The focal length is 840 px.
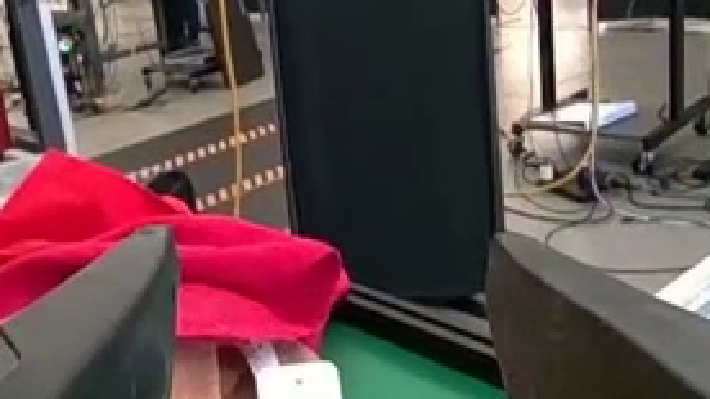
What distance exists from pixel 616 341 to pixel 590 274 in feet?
0.044

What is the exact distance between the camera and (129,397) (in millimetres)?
84

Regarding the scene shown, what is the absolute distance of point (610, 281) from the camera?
0.092 metres

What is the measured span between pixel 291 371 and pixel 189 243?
0.119 m

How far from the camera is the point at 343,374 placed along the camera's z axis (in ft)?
1.462

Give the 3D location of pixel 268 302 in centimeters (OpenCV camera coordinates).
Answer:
(-4.5, 5.1, 42.3)

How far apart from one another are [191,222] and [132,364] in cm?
38.4

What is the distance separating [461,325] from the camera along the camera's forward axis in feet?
1.533

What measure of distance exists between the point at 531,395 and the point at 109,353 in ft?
0.161

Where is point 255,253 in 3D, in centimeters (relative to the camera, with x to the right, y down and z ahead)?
(-5.2, 2.7, 43.0)

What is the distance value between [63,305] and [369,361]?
387 mm

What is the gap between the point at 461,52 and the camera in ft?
6.722

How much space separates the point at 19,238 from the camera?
0.548m

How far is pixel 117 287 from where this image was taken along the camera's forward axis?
3.32 inches

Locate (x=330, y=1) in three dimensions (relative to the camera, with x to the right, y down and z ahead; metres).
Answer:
(-0.065, -0.505, 2.086)

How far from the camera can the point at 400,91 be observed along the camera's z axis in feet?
6.986

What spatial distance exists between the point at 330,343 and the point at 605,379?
0.400 meters

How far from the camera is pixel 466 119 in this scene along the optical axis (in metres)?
2.112
